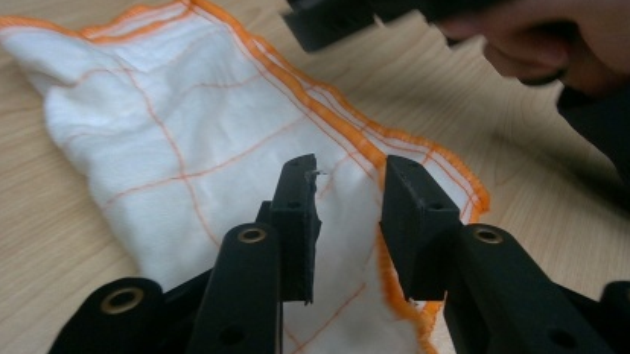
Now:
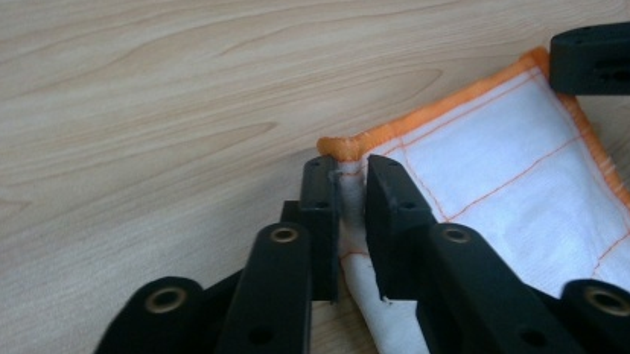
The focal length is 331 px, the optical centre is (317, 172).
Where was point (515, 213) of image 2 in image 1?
[173, 55]
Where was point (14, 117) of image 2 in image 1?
out of view
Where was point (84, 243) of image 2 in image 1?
out of view
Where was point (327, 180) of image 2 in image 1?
on the gripper
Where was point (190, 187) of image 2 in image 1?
out of view
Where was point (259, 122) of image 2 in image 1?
out of view
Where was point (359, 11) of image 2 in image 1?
out of view
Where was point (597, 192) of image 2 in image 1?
[240, 37]
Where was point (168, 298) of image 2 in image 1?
on the gripper
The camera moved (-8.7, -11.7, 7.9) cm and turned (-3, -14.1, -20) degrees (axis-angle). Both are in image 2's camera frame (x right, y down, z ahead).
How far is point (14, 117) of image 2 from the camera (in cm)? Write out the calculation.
In image 1: out of view, so can't triangulate
Depth by eye ≈ 12.4 cm
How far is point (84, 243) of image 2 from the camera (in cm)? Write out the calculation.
In image 1: out of view, so can't triangulate
Depth by eye ≈ 10.8 cm
